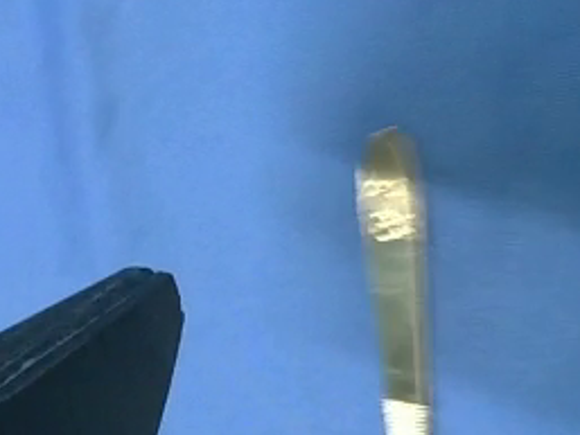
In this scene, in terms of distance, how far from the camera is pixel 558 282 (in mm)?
164

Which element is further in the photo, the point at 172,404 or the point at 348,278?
the point at 172,404

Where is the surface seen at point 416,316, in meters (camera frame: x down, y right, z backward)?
(0.021, 0.026, -0.185)

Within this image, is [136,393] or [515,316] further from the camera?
[515,316]

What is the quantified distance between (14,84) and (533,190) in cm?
11.4

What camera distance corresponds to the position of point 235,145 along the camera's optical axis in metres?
0.182

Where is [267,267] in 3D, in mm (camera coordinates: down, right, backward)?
(11, -4, -196)

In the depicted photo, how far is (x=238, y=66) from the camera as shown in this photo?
171 mm

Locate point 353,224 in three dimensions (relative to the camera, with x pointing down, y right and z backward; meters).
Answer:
(0.001, 0.013, -0.179)

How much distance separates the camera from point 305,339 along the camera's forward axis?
0.202m

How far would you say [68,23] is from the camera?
0.185m

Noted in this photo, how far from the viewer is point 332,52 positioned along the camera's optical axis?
0.160 meters

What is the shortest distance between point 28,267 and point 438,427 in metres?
0.109

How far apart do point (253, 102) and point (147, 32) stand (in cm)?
2.5

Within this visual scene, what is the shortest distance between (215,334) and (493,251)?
0.250ft

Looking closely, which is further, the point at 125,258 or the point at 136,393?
the point at 125,258

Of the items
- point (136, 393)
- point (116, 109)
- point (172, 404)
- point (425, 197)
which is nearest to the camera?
point (136, 393)

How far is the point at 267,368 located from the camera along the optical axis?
0.699ft

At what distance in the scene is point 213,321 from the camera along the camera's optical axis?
21.3cm

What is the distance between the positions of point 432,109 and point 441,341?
0.176 feet

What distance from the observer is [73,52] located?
188 mm

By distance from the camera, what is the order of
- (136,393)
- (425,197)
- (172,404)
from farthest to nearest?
1. (172,404)
2. (425,197)
3. (136,393)

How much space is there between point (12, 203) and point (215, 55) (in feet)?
0.252
